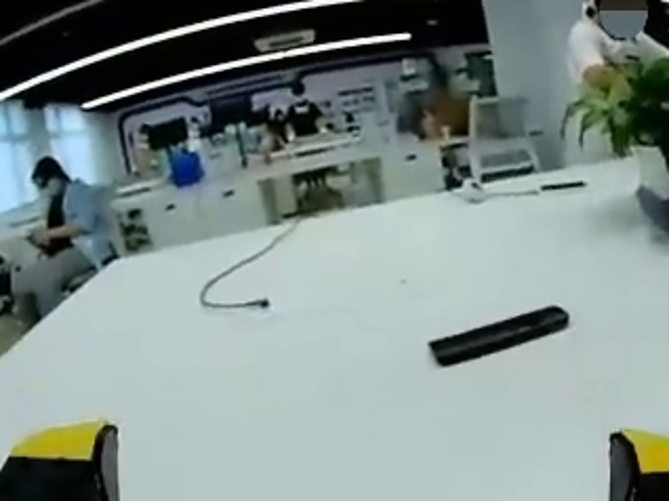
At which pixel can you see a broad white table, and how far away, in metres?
(306, 449), 0.334 metres

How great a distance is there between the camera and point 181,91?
4130mm

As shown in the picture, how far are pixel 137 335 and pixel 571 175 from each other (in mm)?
1067

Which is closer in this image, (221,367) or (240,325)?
(221,367)

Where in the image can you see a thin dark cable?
[249, 259]

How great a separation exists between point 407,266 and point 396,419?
1.204ft

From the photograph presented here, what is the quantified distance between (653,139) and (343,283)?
22.23 inches

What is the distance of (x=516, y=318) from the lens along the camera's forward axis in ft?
1.43

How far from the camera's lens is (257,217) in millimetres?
2667

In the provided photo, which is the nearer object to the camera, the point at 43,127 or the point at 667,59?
the point at 667,59

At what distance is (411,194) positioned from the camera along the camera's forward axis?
273.9cm

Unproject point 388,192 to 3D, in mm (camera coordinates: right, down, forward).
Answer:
(335, -360, 2760)

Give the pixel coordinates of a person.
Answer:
(64,222)

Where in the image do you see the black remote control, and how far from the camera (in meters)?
(499, 335), 0.416 meters

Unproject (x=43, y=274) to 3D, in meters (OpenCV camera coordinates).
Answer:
(-1.614, 0.170, 2.083)

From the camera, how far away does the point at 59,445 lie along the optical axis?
0.09m

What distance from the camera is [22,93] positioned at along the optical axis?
366.5 cm

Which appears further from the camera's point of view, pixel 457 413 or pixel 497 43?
pixel 497 43

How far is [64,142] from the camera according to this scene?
4.00 metres

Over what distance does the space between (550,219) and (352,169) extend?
7.442ft

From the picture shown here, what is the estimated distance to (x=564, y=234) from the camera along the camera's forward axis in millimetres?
664
